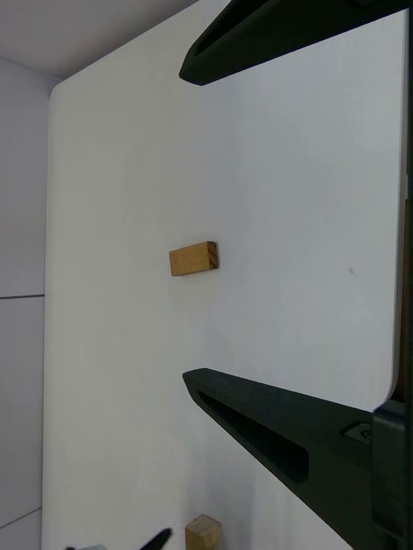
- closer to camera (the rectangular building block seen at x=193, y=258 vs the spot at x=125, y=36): rectangular building block seen at x=193, y=258
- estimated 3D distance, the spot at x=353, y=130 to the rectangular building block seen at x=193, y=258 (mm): 196
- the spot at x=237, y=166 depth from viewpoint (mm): 375
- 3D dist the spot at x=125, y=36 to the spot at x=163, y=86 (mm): 161
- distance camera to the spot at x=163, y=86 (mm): 453
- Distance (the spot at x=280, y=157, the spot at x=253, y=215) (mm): 60
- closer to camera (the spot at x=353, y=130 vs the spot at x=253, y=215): spot at x=353, y=130
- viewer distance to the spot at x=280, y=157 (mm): 340
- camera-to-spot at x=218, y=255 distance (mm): 395
